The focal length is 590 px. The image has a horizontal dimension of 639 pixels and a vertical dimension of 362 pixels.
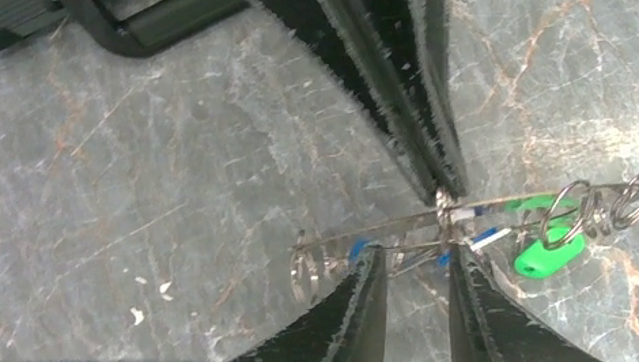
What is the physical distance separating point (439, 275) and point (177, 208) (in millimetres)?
176

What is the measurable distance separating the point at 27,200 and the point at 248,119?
0.164 m

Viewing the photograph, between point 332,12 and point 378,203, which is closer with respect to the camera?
point 332,12

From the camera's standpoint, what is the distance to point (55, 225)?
1.401 feet

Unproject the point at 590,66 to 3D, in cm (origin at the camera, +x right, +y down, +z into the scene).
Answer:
(16.4, -7.0, 33.5)

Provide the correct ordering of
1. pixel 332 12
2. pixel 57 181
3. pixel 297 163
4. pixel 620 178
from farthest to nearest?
pixel 57 181
pixel 297 163
pixel 620 178
pixel 332 12

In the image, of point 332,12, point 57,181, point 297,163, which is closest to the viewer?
point 332,12

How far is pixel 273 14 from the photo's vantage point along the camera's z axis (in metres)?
0.122

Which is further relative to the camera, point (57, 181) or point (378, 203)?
point (57, 181)

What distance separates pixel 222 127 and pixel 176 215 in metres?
0.064

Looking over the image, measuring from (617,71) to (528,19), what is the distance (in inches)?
2.52

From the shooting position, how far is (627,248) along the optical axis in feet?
1.019

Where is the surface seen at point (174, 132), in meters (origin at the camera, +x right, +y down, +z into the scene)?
(-0.093, -0.032, 0.412)

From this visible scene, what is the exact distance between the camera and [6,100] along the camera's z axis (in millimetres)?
457

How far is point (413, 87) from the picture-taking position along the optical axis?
13.3cm

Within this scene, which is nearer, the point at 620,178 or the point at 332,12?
the point at 332,12

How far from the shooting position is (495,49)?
1.165 feet

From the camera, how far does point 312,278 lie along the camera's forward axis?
359 mm

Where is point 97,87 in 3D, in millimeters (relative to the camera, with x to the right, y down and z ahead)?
(-150, -64, 437)

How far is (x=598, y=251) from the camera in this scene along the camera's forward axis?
1.034 ft

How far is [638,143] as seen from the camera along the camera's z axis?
1.046 feet

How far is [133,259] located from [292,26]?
1.029ft

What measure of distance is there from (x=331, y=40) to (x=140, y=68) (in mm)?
330
